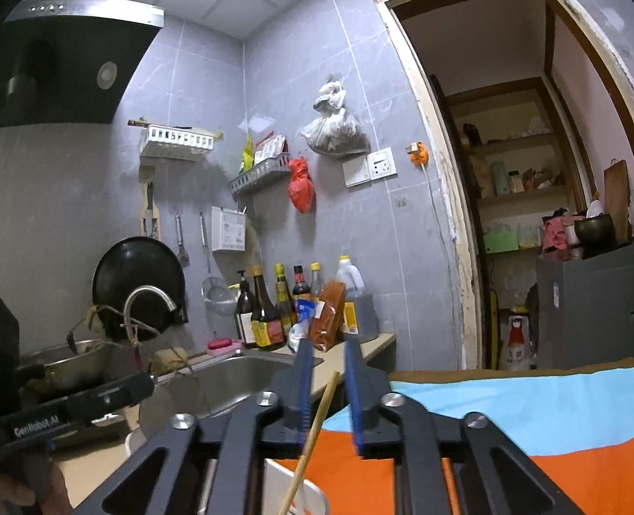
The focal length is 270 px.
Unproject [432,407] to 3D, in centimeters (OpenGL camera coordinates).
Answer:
(16.2, -20.8, -31.6)

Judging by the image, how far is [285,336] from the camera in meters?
0.854

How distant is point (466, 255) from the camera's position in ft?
2.155

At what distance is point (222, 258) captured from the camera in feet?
3.198

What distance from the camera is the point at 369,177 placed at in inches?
31.38

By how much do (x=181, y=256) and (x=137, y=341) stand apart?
13.47 inches

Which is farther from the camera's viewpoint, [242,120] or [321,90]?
[242,120]

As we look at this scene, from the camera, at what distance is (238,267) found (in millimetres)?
1016

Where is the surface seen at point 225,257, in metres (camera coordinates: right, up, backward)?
(-0.342, 0.002, -0.984)

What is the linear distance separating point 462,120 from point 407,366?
6.188 ft

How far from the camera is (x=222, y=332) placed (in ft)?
3.009

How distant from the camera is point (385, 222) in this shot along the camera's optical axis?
0.784 meters

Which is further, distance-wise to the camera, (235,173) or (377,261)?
(235,173)

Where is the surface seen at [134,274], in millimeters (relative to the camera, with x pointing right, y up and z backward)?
(-524, -39, -661)

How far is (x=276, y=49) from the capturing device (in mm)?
1014

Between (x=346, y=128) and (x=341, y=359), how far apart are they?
0.645 meters

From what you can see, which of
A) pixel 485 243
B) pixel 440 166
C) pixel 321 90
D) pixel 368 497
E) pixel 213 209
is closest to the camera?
pixel 368 497

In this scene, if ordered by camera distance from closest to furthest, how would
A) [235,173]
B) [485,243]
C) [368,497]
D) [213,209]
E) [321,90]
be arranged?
[368,497], [321,90], [213,209], [235,173], [485,243]

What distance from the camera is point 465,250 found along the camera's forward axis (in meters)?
0.657

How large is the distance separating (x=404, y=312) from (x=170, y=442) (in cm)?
77.8

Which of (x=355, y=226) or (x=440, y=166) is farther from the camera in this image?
(x=355, y=226)

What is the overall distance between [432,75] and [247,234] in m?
1.476

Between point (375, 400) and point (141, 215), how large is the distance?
0.908 meters
